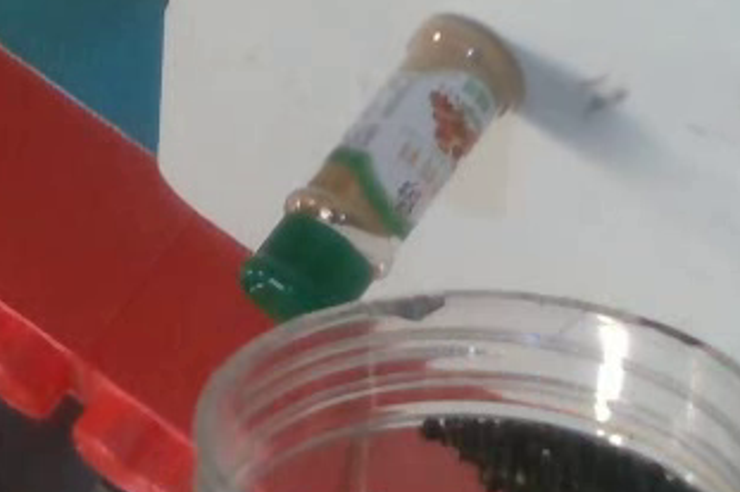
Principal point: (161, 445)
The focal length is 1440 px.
1. Taking the camera as the origin, where is the bottle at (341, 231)? Express it as x, y, z in cm along x right, y down, z forward.
4.9, -6.1, 41.5
